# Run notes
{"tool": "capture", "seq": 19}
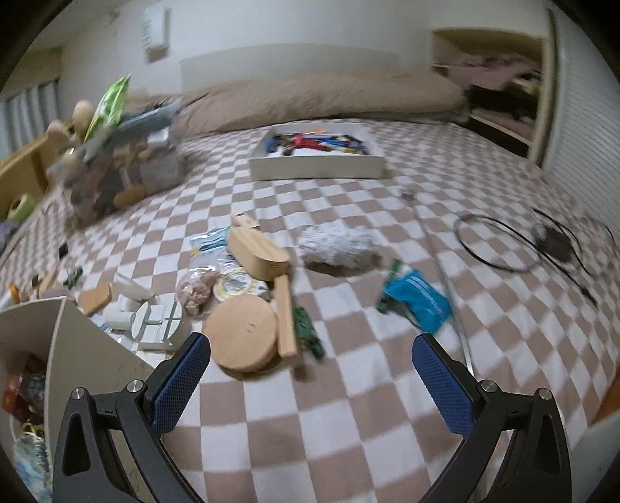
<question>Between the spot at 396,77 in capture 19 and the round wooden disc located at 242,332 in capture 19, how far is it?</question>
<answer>128.5 centimetres</answer>
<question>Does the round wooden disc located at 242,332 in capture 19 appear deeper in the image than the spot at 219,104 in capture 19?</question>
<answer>no</answer>
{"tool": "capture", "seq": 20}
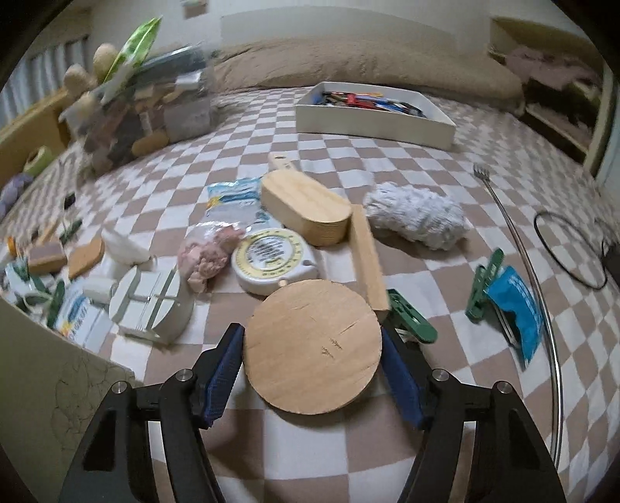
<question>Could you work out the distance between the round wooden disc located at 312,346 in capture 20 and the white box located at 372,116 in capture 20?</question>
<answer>35.8 centimetres</answer>
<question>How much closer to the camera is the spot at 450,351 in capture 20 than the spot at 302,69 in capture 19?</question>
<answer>78.9 centimetres</answer>
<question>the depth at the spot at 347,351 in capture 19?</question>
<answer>19.3 centimetres</answer>
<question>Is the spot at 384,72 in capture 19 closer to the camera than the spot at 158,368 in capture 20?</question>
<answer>no</answer>
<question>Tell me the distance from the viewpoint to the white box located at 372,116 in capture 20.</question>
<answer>31.5 centimetres</answer>
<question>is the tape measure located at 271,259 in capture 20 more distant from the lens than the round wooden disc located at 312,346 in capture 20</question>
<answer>yes</answer>
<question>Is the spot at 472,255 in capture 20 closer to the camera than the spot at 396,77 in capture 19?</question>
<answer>yes</answer>
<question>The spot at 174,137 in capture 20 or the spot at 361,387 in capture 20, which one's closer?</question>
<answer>the spot at 361,387 in capture 20</answer>
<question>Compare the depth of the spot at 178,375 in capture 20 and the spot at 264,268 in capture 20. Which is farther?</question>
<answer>the spot at 264,268 in capture 20</answer>
